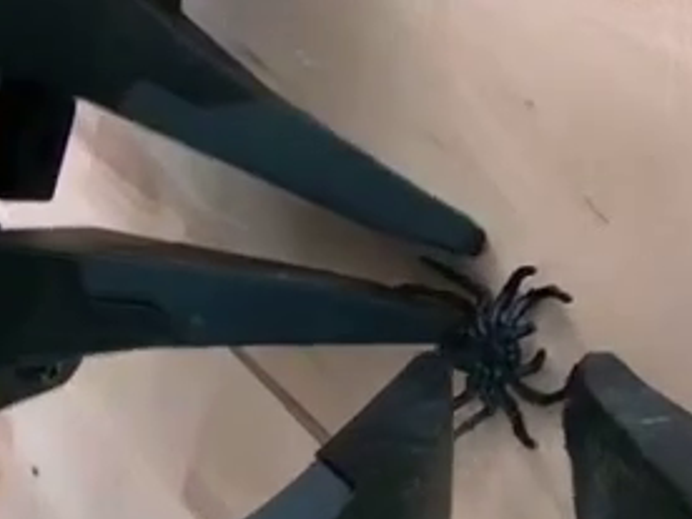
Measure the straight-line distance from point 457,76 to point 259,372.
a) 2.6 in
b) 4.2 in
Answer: a
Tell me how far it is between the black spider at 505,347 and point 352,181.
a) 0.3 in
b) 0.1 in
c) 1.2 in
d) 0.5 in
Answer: c
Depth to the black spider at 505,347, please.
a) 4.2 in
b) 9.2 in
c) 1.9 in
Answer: a
